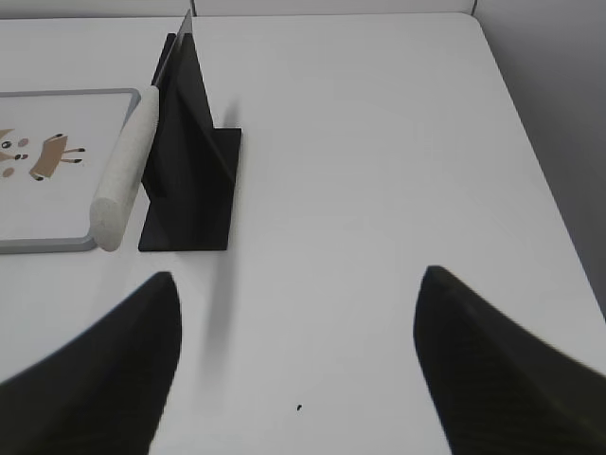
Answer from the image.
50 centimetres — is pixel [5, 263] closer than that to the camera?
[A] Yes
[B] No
A
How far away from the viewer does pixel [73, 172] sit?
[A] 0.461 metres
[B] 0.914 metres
A
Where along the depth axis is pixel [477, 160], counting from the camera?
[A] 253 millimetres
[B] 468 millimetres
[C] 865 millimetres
B
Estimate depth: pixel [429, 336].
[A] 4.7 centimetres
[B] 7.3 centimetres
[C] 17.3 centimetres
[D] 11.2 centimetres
D
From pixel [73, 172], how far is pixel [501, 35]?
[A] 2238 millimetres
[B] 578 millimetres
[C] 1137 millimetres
B
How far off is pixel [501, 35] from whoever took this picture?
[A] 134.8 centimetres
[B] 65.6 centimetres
B
